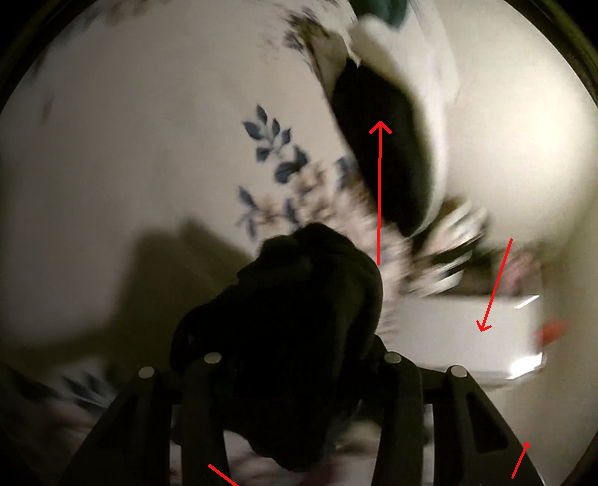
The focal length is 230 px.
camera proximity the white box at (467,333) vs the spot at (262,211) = the spot at (262,211)
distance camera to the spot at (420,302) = 2.254 m
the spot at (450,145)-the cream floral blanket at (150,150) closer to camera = the cream floral blanket at (150,150)
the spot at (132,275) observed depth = 0.097 m
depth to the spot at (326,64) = 0.238 m
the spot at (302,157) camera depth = 0.219 m
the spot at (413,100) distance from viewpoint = 0.226 m
